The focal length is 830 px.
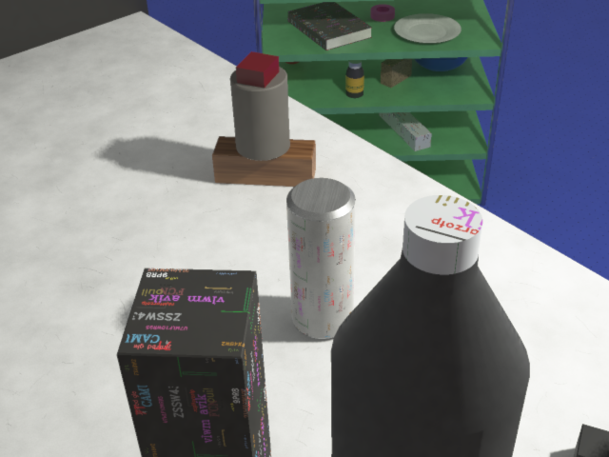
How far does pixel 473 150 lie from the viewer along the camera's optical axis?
6.791ft

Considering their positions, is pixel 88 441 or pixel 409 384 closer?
pixel 409 384

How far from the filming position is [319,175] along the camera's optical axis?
88.1 centimetres

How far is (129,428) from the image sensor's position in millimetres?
629

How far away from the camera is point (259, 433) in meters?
0.504

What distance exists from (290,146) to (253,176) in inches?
1.97

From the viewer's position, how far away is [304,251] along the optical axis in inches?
25.03

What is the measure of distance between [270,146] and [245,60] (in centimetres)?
8.8

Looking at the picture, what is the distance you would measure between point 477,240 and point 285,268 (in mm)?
461

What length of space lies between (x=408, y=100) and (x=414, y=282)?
1.711 m

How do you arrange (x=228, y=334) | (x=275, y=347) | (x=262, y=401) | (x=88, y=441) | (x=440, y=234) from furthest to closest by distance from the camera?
(x=275, y=347) > (x=88, y=441) > (x=262, y=401) > (x=228, y=334) > (x=440, y=234)

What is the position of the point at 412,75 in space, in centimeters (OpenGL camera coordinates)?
(27.2, 38.5, -208.7)

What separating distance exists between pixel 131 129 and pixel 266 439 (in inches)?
20.30

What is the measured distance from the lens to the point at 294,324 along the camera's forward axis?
0.702 m

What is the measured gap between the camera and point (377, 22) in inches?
79.01

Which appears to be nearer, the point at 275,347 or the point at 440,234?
the point at 440,234

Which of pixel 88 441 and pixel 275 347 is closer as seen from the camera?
pixel 88 441

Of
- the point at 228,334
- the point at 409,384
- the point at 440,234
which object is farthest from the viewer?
the point at 228,334

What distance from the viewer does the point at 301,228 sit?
62.3cm

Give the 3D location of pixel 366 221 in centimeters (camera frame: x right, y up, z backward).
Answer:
(6.2, 0.7, -81.9)

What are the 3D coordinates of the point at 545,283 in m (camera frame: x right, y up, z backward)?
(0.217, -0.049, -0.743)

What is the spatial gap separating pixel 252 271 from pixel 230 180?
1.338 ft

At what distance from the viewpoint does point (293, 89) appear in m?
2.045
